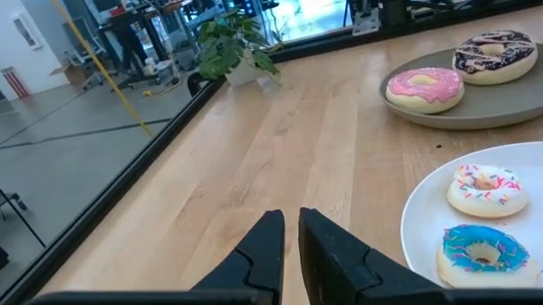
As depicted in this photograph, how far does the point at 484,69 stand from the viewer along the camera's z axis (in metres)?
0.401

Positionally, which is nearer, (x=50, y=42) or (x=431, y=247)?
(x=431, y=247)

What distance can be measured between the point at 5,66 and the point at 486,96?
5865 millimetres

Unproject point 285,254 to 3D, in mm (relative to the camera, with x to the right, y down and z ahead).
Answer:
(11, 88, 283)

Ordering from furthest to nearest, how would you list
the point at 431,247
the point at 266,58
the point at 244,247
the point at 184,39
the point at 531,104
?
1. the point at 184,39
2. the point at 266,58
3. the point at 531,104
4. the point at 431,247
5. the point at 244,247

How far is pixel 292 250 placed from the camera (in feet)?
0.941

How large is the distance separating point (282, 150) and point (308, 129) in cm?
5.5

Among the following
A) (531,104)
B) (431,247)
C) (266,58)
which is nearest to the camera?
(431,247)

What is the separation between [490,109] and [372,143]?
0.422 feet

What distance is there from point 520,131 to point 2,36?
19.355 ft

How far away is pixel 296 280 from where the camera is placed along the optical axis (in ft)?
0.853

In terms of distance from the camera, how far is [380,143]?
383 millimetres

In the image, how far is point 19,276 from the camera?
13.17 inches

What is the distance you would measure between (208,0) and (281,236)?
13.511 ft

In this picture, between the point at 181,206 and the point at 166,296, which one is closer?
the point at 166,296

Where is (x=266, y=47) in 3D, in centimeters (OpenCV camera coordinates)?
(-1.1, -23.0, 73.0)

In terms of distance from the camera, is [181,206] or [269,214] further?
[181,206]

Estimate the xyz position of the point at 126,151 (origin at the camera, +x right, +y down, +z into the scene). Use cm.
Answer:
(-117.1, -0.8, 259.9)

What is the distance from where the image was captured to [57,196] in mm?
2281

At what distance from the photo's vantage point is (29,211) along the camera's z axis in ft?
7.240

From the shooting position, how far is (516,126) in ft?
1.111

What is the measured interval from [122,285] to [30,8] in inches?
219.69

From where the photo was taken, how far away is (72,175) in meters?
2.504
